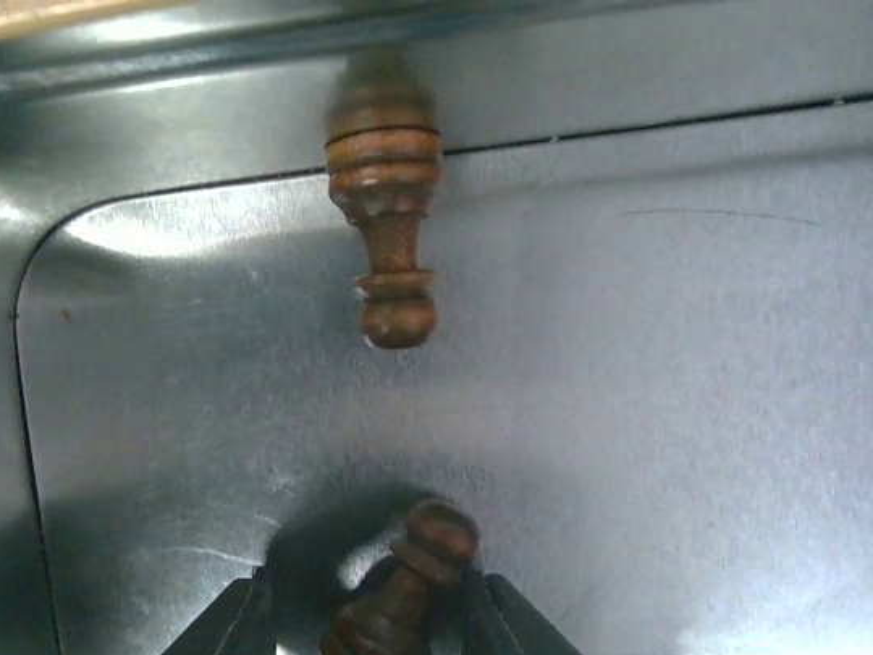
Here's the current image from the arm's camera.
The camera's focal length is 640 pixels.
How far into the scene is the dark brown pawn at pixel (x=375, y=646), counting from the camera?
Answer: 3.6 inches
